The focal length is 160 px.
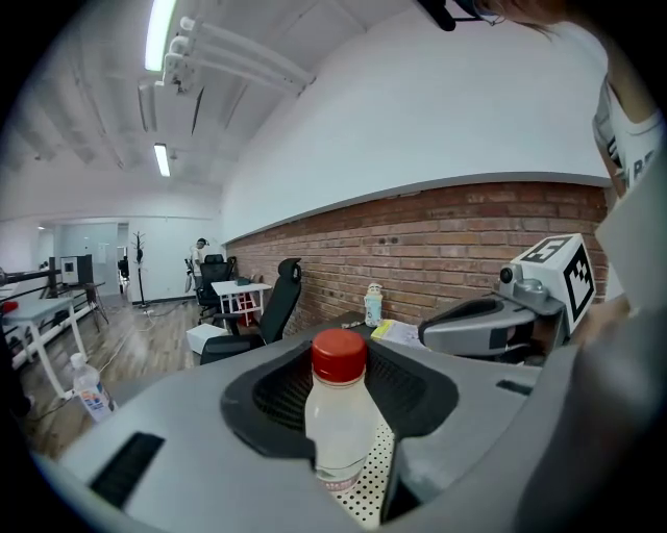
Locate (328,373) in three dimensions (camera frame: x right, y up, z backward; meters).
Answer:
(-0.003, -0.066, -0.085)

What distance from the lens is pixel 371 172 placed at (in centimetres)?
71.6

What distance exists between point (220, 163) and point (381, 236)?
3.93 m

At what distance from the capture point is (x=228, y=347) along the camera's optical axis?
681 millimetres

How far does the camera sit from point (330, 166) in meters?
0.90

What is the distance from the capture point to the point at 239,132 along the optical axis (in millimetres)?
1918

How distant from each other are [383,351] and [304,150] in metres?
1.40

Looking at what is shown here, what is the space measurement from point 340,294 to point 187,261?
13.230 feet

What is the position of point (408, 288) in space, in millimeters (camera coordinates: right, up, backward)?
(378, -125, -761)

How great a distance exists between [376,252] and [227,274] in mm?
3002

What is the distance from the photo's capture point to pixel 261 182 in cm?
165.3

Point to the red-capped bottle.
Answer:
(336, 415)

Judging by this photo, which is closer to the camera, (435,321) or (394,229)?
(435,321)

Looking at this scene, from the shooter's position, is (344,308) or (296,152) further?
(296,152)

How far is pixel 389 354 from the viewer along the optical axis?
75mm

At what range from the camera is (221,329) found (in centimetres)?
157.7

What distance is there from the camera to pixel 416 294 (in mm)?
733

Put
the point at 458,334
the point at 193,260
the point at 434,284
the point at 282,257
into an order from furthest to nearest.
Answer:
the point at 193,260, the point at 282,257, the point at 434,284, the point at 458,334
